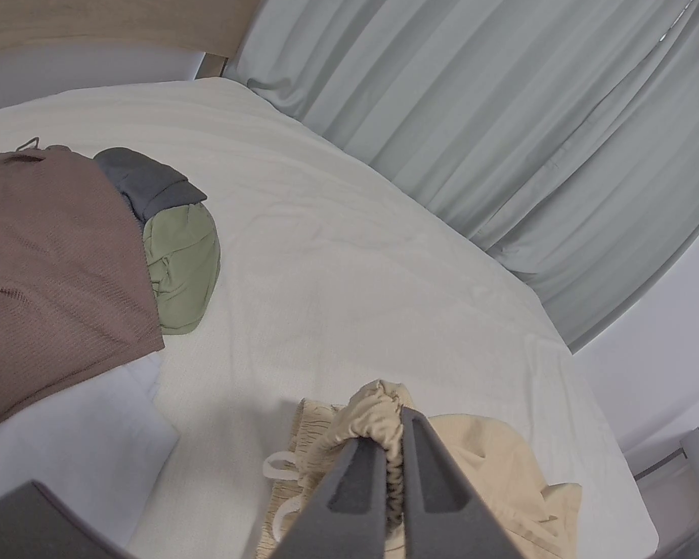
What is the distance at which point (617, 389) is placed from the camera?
1185mm

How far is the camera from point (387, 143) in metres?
1.04

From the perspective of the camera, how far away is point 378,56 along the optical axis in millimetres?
832

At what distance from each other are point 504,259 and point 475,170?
508 mm

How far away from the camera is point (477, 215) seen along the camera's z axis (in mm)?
1181

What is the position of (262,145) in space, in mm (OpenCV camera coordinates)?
(-220, -322, 593)

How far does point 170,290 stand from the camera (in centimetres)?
21.7

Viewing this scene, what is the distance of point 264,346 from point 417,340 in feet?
0.78

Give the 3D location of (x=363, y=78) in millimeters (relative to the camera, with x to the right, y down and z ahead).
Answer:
(34, -806, 896)

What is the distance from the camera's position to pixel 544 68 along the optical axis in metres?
0.70

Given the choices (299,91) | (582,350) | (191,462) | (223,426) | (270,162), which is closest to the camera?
(191,462)

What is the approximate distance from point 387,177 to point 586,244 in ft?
3.91

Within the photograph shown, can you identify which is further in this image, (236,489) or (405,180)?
(405,180)

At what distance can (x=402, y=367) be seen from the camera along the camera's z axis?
0.34 meters

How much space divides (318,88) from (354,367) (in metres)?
1.08

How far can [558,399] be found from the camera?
0.52 meters

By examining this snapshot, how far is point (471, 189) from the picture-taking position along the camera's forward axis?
1.12 metres

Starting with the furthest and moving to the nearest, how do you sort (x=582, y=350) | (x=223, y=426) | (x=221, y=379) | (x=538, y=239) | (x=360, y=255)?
(x=582, y=350) → (x=538, y=239) → (x=360, y=255) → (x=221, y=379) → (x=223, y=426)

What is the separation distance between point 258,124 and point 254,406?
75.2 centimetres

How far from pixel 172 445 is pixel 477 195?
1328 millimetres

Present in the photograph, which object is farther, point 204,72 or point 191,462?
point 204,72

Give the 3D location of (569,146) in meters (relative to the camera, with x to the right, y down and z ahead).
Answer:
(0.974, -0.614, 0.849)

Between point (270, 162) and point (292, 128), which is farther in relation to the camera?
point (292, 128)
